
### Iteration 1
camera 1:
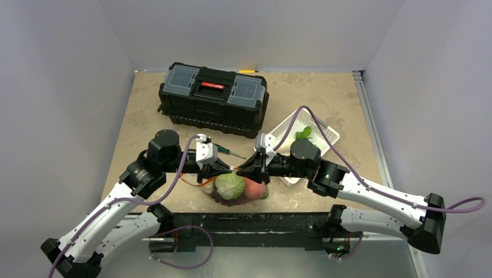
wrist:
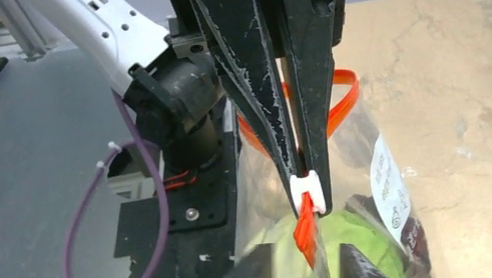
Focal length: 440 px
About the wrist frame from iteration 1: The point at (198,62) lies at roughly 428mm from the camera.
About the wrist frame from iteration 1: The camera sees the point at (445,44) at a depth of 579mm.

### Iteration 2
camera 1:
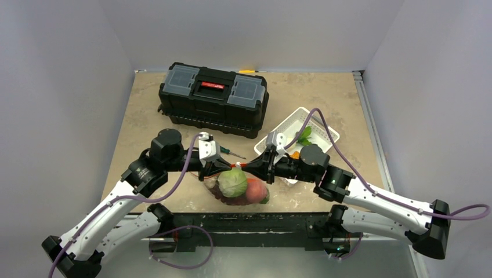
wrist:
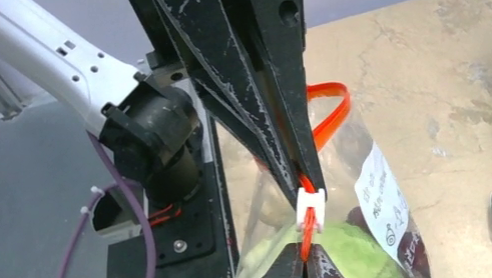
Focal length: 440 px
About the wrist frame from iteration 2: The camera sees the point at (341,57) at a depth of 642mm.
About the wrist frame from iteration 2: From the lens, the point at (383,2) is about 730mm away.
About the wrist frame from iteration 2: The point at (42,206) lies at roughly 571mm from the camera.
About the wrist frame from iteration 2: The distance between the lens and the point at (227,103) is 196mm.
